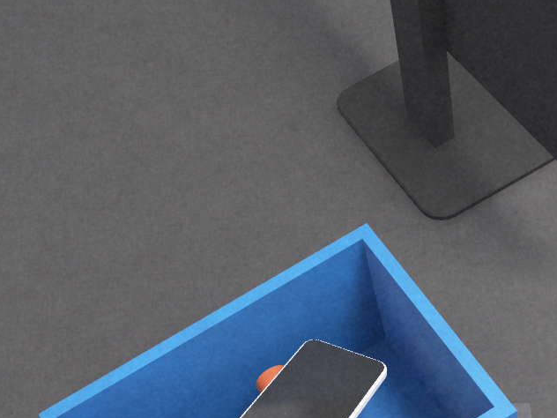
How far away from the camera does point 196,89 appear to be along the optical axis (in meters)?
1.177

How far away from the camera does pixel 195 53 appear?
1.215 m

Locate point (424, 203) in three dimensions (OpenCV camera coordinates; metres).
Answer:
(0.150, -0.006, 0.997)

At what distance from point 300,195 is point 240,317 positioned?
0.292 meters

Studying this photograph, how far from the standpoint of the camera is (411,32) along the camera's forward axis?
36.54 inches

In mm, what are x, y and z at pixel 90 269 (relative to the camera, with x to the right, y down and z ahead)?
(-202, 65, 1047)

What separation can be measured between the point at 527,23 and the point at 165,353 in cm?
38.4

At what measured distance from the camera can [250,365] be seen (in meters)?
0.836

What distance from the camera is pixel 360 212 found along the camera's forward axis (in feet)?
3.343

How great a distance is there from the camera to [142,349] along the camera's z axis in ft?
3.195

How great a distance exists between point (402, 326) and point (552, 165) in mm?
291

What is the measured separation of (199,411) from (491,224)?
0.350 meters

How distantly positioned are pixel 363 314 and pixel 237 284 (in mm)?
173

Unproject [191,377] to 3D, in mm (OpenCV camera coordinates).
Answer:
(-72, 139, 804)

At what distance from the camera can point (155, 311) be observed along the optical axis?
998 mm

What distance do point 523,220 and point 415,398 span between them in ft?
0.724

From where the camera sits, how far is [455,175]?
1.010 m

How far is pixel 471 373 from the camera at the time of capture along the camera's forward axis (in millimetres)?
701
